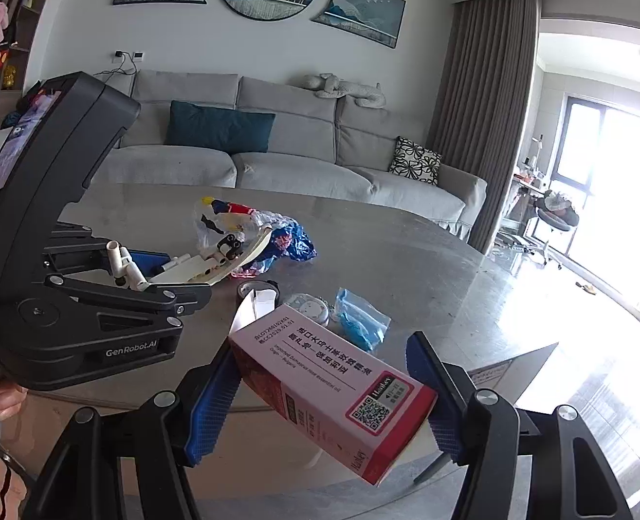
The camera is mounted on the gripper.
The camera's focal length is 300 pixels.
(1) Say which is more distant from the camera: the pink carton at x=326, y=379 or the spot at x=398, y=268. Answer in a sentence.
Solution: Of the two, the pink carton at x=326, y=379 and the spot at x=398, y=268, the farther is the spot at x=398, y=268.
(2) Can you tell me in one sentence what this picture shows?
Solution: A black gripper with blue pads is around a pink and white box above a grey table in a living room.
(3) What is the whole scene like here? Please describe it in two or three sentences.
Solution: It is a bright living room with a long grey sofa, cushions, pictures on the wall and a tall curtain near a large window. In front of the sofa is a grey table holding crumpled wrappers and other small items. Black gripper arms reach in from the edges, with a pink and white box between two blue-padded jaws.
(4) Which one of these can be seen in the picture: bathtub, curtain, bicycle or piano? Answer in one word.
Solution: Curtain
